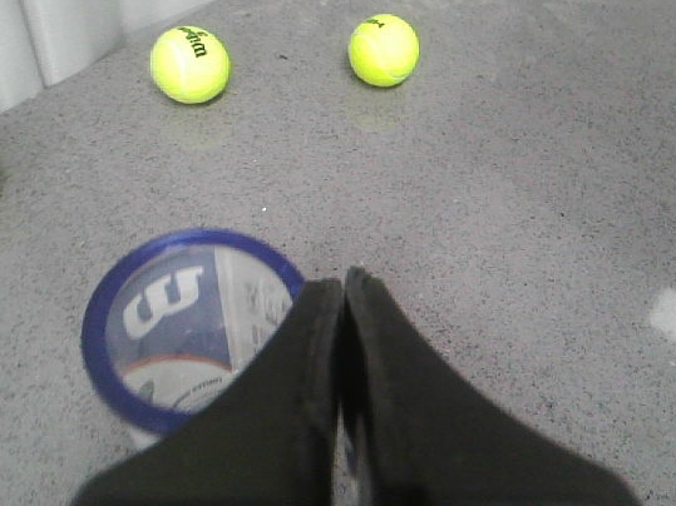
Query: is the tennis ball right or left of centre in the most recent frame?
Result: left
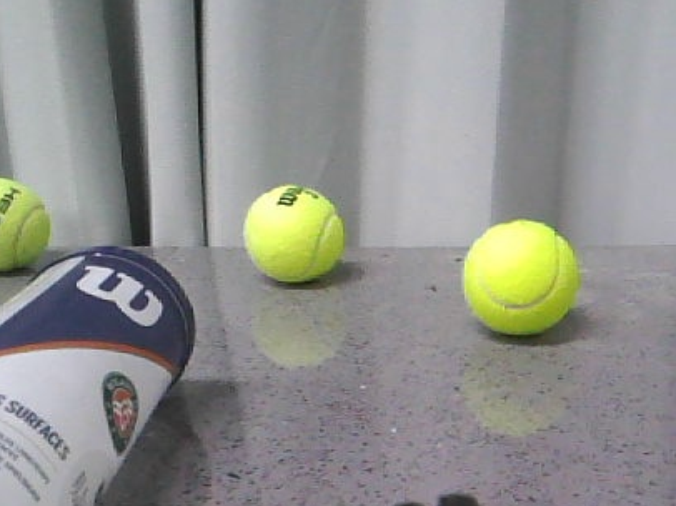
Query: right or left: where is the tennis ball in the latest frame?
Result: right
